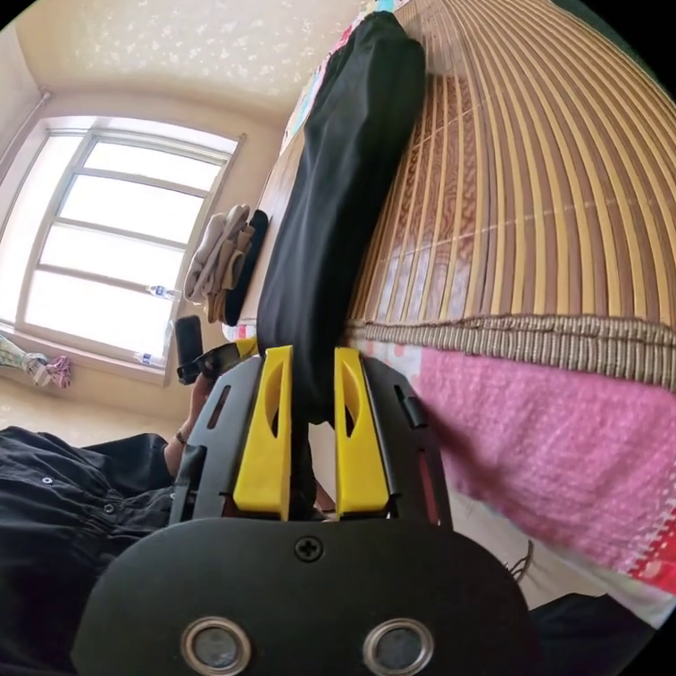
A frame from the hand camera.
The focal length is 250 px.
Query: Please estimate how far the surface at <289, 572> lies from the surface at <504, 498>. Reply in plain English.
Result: ~9.8cm
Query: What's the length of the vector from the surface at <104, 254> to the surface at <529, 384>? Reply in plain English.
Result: About 248.0cm, straight-line.
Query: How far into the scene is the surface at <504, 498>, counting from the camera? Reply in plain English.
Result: Looks like 8.2cm.
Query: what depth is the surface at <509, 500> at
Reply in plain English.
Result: I'd say 7.9cm.
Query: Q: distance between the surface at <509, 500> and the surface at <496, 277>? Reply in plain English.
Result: It comes to 9.4cm.
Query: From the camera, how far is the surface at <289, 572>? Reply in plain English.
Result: I'd say 3.5cm.
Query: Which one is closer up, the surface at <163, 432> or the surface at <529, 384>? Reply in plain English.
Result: That's the surface at <529, 384>.
